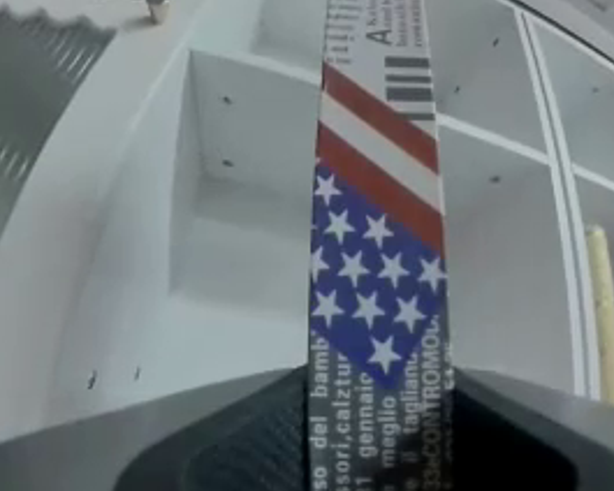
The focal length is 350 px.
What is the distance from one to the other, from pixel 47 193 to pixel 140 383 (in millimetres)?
254

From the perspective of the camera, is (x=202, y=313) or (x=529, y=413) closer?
(x=529, y=413)

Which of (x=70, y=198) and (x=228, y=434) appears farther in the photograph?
(x=70, y=198)

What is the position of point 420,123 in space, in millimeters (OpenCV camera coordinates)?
(36, -39, 104)

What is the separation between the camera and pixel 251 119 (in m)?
0.356

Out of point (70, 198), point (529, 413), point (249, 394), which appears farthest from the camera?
point (70, 198)

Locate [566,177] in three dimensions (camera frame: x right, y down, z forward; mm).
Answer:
(287, -71, 318)

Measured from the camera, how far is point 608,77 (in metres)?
0.463

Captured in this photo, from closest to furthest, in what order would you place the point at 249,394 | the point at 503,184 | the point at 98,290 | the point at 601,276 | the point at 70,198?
1. the point at 249,394
2. the point at 70,198
3. the point at 98,290
4. the point at 601,276
5. the point at 503,184

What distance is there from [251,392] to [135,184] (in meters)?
0.215

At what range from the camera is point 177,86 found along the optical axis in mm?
280

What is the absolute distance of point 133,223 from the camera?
27.3 cm

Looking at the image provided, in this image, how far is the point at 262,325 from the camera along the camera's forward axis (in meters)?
0.460

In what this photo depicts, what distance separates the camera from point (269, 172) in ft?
1.485

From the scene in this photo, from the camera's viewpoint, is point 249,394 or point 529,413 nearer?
point 529,413

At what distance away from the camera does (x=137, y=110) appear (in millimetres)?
231

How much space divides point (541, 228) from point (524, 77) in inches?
8.78

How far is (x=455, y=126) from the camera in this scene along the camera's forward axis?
12.11 inches

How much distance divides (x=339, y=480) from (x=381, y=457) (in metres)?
0.014

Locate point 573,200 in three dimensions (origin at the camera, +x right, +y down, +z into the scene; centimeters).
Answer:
(28.7, -4.3, 30.9)

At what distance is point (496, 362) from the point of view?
1.180 feet

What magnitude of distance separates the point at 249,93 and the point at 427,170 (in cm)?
26.6

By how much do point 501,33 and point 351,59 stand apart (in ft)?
1.722
